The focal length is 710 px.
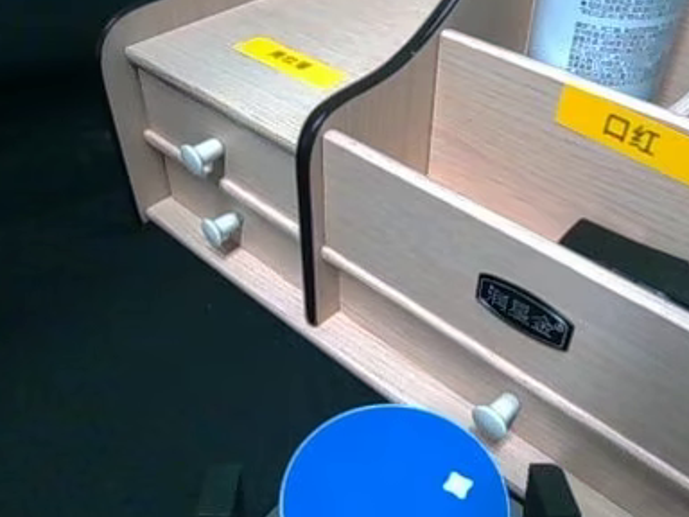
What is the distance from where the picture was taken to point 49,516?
222 millimetres

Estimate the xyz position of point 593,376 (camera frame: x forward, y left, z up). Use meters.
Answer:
(0.184, -0.065, -0.031)

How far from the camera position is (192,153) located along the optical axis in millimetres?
262

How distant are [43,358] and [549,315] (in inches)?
7.47

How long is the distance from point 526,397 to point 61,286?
0.195 metres

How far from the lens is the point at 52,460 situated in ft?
0.775

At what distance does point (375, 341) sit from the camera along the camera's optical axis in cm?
26.4

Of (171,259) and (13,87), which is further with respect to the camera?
(13,87)

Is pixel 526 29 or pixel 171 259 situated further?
pixel 171 259

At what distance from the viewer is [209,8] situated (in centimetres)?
29.8

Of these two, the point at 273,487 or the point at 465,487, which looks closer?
the point at 465,487

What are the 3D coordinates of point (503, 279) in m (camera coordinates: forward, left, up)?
(0.190, -0.043, -0.006)

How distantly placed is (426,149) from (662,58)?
85 millimetres

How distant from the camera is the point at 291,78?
0.259m

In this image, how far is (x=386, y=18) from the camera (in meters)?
0.299

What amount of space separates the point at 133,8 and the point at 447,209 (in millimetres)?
162

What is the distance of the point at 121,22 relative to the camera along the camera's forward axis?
0.896 ft

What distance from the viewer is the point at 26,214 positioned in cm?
33.4

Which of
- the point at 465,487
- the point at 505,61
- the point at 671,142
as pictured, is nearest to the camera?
the point at 465,487

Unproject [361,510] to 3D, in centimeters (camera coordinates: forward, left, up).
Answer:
(16.1, -0.4, -5.8)

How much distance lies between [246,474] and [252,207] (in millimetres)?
98

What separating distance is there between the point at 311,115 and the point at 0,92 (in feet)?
0.933

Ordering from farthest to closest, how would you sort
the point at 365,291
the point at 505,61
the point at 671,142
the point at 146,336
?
1. the point at 146,336
2. the point at 365,291
3. the point at 505,61
4. the point at 671,142
